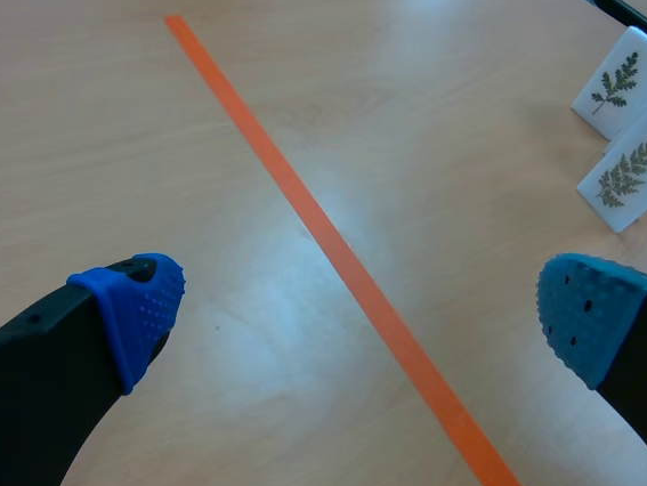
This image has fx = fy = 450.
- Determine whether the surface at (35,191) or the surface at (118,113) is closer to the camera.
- The surface at (35,191)
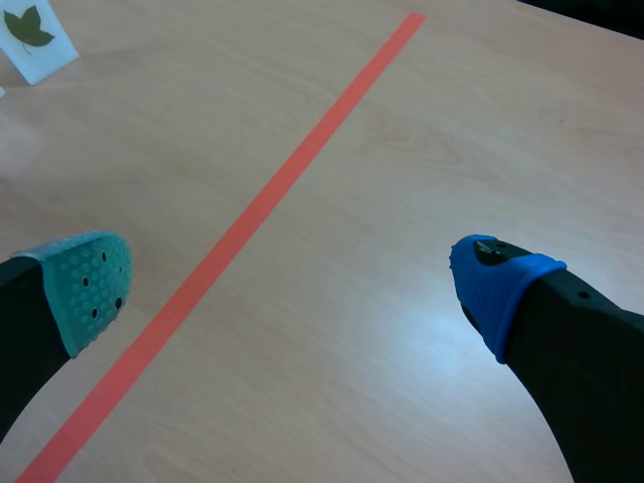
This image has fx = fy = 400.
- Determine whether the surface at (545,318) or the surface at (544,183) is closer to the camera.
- The surface at (545,318)
